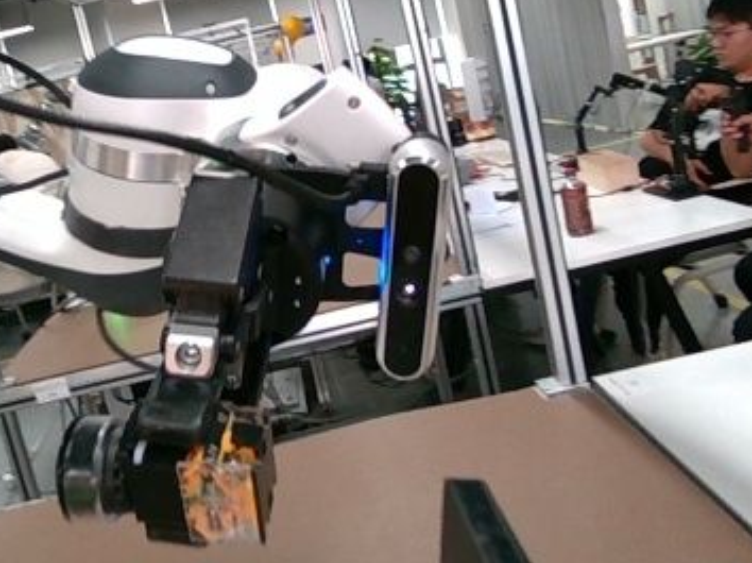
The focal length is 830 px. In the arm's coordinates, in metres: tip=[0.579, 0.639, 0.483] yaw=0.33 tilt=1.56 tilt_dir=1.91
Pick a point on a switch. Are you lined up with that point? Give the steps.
Switch: at (224, 483)
Where the gripper would land if lowered vertically: below the picture
Gap right in the picture ≈ -0.030 m
Gap up in the picture ≈ 0.213 m
Picture right, in the arm's axes = (cos(yaw), sin(yaw)) = (cos(0.33), sin(0.33)) = (0.946, 0.324)
Picture up, in the arm's axes = (-sin(yaw), cos(yaw)) = (-0.324, 0.946)
Move = gap right · picture right + gap up · picture up = -0.030 · (0.946, 0.324) + 0.213 · (-0.324, 0.946) = (-0.097, 0.192) m
Goal = tip + move = (0.579, 0.639) + (-0.097, 0.192) = (0.482, 0.831) m
Distance to move = √((-0.097)² + 0.192²) = 0.215 m
Lined up (within 0.02 m)? 0.215 ≥ 0.02, so no
